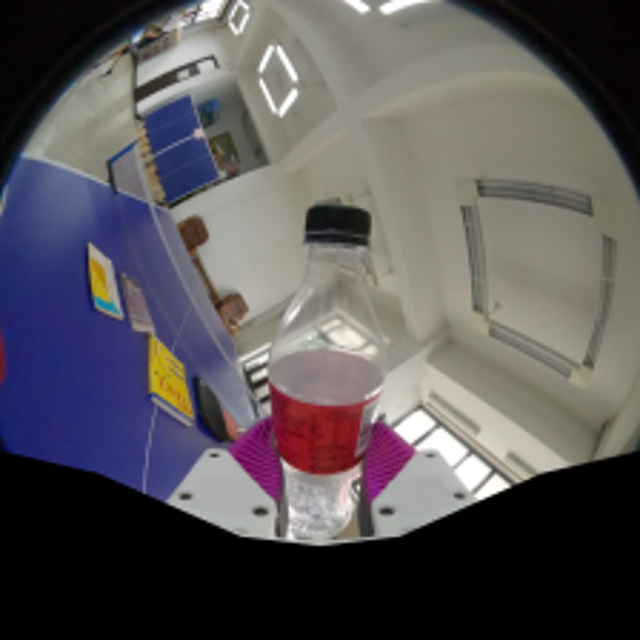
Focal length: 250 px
The camera sees the spot at (x=318, y=172) at a depth of 5.03 m.
The spot at (x=230, y=238) sits 5.77 m from the camera.
The depth at the spot at (x=121, y=267) is 0.62 m.
